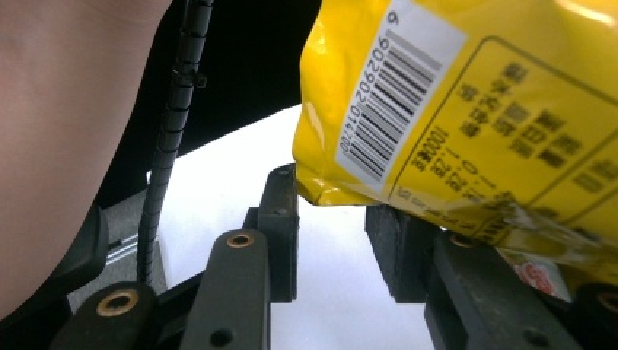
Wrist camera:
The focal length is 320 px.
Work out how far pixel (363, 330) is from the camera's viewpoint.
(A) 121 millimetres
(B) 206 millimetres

(B)

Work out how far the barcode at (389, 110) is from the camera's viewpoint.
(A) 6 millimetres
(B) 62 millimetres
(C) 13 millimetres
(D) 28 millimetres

(B)

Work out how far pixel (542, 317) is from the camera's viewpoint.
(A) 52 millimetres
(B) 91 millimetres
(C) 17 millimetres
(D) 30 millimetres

(A)

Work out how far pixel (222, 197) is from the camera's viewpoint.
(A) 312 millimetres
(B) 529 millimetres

(A)

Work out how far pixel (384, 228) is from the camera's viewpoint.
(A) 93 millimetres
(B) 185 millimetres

(A)

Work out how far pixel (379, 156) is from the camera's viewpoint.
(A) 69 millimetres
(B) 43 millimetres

(A)

